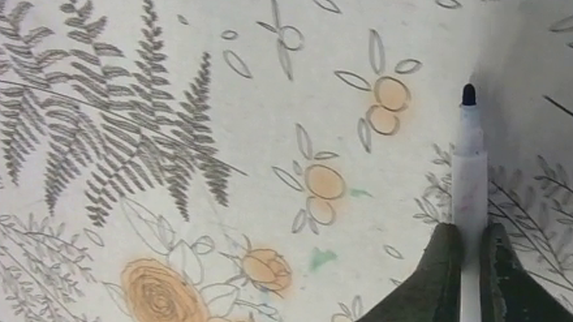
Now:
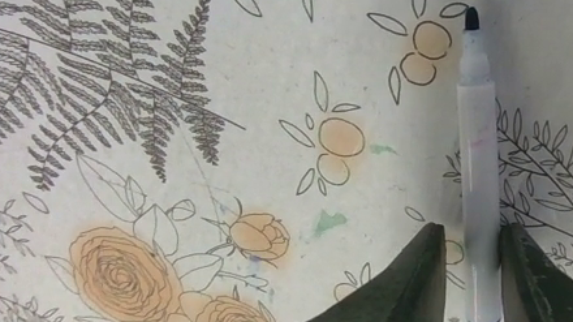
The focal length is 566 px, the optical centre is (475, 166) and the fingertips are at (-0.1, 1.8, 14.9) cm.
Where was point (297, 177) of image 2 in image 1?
[292, 218]
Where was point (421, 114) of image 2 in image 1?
[389, 160]
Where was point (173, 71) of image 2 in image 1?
[186, 125]
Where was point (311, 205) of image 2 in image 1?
[306, 242]
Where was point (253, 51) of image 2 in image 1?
[246, 107]
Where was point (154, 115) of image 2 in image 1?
[175, 163]
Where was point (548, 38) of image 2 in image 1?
[494, 89]
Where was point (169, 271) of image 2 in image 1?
[198, 299]
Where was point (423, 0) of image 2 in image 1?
[381, 58]
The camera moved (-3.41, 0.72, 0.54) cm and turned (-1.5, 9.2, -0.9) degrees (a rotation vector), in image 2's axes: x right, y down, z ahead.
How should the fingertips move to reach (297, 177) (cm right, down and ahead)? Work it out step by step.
Match in image 1: (292, 218)
Lens distortion: small
With the camera's turn undone = (292, 218) rotated by (1.5, -9.2, 0.9) degrees = (185, 202)
Shift in x = 185 - 297 = -112 px
Pixels from centre = 185 - 475 = -290 px
Depth = (focal length × move right - pixels from centre × move ahead) / shift = (566 × (-3.41) - (-290) × 0.54) / (-112) = (-1930.06 - (-156.6)) / (-112) = -1773.46 / (-112) = 15.8 cm
Right of the camera = (x - centre x) × depth / focal length = (297 - 475) × 15.8 / 566 = -5.0 cm
Down from the camera = (y - centre y) × depth / focal length = (177 - 166) × 15.8 / 566 = 0.3 cm
From the fingertips = (right, down, depth) - fingertips = (-5.0, 0.3, 15.8) - (-0.1, 1.8, 14.9) = (-4.9, -1.5, 0.9) cm
Between the fingers? no
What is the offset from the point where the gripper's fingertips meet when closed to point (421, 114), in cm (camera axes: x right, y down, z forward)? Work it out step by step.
Match in image 1: (389, 160)
Lens distortion: small
With the camera's turn undone = (389, 160) rotated by (1.5, -9.2, 0.9) degrees = (293, 142)
Shift in x = 293 - 421 = -128 px
Pixels from centre = 293 - 475 = -182 px
Depth = (focal length × move right - pixels from centre × move ahead) / shift = (566 × (-3.41) - (-182) × 0.54) / (-128) = (-1930.06 - (-98.28)) / (-128) = -1831.78 / (-128) = 14.3 cm
Right of the camera = (x - centre x) × depth / focal length = (421 - 475) × 14.3 / 566 = -1.4 cm
Down from the camera = (y - centre y) × depth / focal length = (114 - 166) × 14.3 / 566 = -1.3 cm
From the fingertips = (right, down, depth) - fingertips = (-1.4, -1.3, 14.3) - (-0.1, 1.8, 14.9) = (-1.3, -3.1, -0.6) cm
Between the fingers? no
